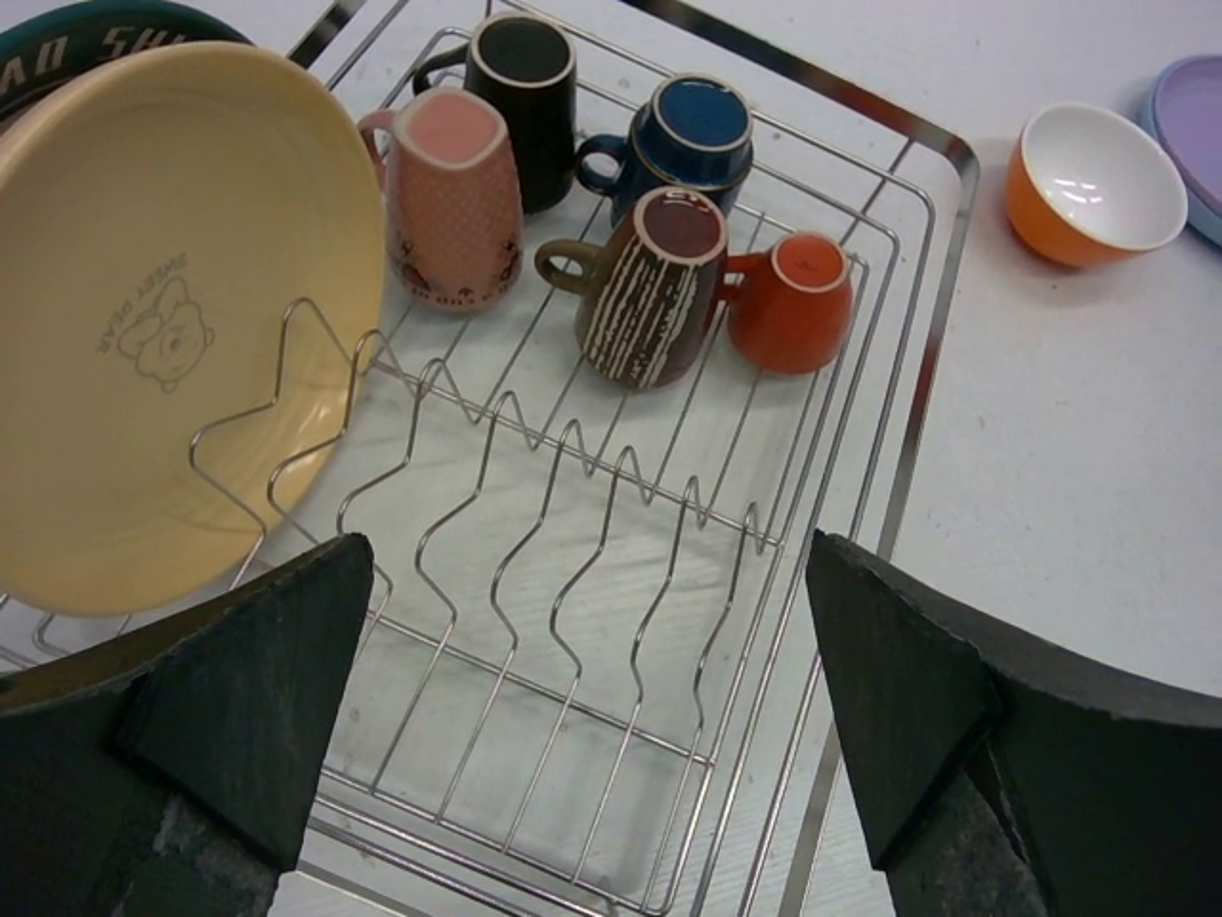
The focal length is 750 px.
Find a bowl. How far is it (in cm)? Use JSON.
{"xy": [1096, 195], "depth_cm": 51.2}
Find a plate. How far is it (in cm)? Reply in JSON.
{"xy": [188, 190], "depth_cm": 24.1}
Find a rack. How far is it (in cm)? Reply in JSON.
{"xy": [579, 640], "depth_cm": 35.4}
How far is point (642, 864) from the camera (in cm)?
32.6
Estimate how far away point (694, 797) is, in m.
0.34
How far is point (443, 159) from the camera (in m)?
0.30
